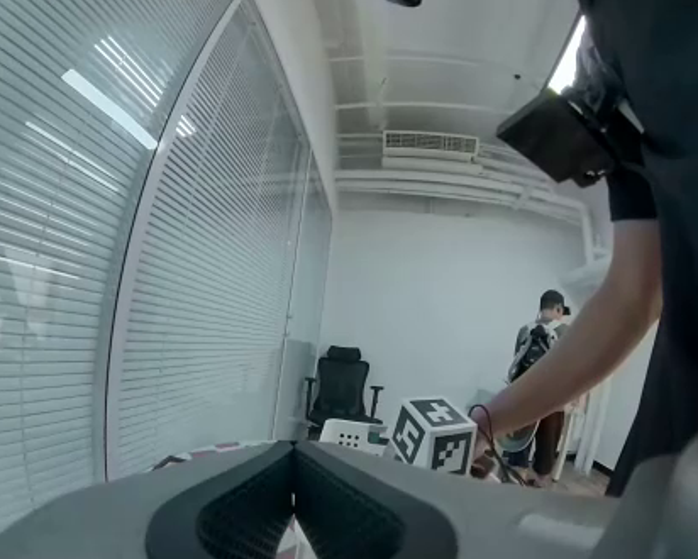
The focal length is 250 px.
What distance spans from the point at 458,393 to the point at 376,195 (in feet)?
7.844

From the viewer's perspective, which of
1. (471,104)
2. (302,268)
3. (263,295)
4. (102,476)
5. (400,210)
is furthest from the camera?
(400,210)

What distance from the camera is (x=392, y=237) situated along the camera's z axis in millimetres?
2930

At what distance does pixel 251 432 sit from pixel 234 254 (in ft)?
2.844

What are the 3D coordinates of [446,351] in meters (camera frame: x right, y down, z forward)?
(1.033, 0.723, 2.580)

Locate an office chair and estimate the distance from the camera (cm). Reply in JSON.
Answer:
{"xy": [344, 387], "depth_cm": 235.9}

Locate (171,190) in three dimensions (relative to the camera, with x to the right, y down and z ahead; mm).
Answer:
(-431, -241, 541)

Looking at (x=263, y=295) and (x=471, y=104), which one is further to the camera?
(x=471, y=104)

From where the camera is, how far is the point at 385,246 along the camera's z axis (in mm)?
2907

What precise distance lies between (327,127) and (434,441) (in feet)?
8.078

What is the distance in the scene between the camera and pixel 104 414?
12.41 inches

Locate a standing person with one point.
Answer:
[544, 344]

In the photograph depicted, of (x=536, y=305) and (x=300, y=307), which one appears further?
(x=536, y=305)

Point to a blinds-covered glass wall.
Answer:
(16,260)

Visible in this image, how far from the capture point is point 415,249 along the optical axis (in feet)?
9.442

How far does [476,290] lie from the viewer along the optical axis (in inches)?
106.96

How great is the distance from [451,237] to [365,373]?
5.792 feet

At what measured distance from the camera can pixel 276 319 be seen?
132.6 centimetres

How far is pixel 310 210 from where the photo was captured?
1911 millimetres

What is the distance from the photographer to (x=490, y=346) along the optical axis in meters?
2.555
